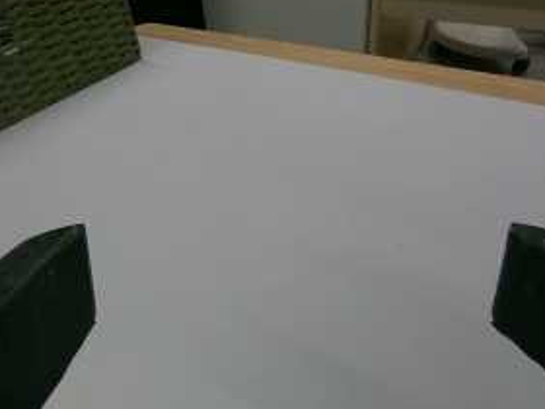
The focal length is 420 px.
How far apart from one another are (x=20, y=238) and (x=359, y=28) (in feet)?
4.685

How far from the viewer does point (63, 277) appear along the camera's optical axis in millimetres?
79

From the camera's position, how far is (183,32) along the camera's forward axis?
0.654 m

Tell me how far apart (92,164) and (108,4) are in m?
0.236

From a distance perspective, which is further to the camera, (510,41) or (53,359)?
(510,41)

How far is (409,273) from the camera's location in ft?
0.841

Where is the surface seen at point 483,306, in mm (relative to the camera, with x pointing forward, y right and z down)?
(234, 115, 56)

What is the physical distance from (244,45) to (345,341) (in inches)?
19.20

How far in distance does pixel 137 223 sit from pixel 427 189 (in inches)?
8.42

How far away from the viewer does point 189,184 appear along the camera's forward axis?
1.118 feet

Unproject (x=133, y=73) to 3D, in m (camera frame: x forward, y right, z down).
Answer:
(0.524, -0.175, -0.165)

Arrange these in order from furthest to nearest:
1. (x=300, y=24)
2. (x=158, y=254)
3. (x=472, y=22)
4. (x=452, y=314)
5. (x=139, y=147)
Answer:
(x=300, y=24) → (x=472, y=22) → (x=139, y=147) → (x=158, y=254) → (x=452, y=314)

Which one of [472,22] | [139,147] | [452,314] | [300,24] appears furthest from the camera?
[300,24]

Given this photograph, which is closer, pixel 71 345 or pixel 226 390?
pixel 71 345

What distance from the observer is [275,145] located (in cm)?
37.3

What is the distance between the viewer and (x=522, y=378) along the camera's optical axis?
0.203 m

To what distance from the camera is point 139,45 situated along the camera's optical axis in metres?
0.547

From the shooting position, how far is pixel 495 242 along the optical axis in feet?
0.886

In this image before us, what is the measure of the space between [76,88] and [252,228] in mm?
331

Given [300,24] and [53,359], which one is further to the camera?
[300,24]

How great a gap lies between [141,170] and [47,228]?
89mm

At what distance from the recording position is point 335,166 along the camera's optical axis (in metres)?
0.343

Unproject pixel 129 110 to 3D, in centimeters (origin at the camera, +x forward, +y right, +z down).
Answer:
(44.8, -15.4, -10.1)
